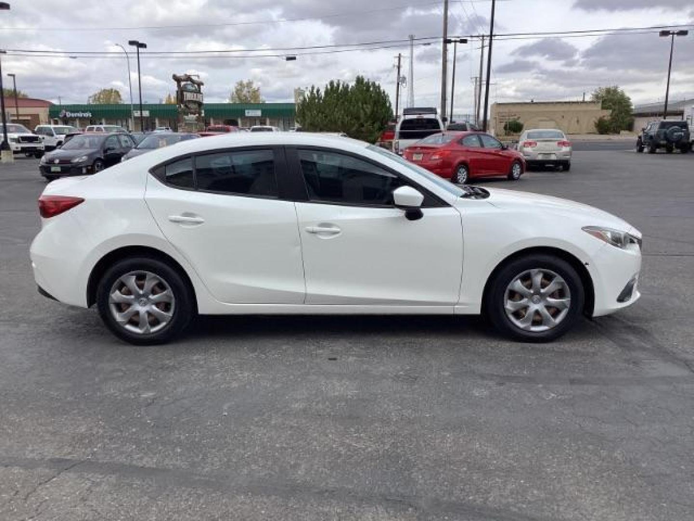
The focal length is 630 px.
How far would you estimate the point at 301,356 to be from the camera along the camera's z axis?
4.71m

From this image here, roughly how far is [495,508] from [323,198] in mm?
2663

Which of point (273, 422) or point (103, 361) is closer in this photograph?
point (273, 422)

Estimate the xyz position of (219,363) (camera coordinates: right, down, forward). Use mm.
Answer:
(-926, 747, 4590)

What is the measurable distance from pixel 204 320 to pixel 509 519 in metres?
3.59

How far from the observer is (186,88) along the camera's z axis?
1761 inches

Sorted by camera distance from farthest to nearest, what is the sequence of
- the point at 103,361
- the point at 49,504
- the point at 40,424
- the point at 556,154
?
the point at 556,154
the point at 103,361
the point at 40,424
the point at 49,504

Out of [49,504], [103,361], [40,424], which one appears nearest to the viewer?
[49,504]

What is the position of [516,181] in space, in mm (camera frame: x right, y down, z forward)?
(5180, -2409, 19328)

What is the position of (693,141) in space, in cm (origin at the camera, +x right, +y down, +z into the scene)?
(1855, -635, 3381)

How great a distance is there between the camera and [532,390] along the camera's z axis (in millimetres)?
4059

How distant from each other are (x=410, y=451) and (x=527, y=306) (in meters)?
1.96

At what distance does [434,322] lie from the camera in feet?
18.0

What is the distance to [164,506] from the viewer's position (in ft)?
9.39

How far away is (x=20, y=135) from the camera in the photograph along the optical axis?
36250 millimetres

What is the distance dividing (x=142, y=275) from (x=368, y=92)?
31.2m

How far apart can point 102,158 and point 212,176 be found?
17.1m

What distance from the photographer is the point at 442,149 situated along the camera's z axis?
1723 cm

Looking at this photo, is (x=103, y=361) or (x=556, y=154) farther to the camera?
(x=556, y=154)

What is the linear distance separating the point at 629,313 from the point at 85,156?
17796 mm

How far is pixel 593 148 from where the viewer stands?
43.8 m

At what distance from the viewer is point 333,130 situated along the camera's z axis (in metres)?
34.2

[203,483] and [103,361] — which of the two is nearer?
[203,483]
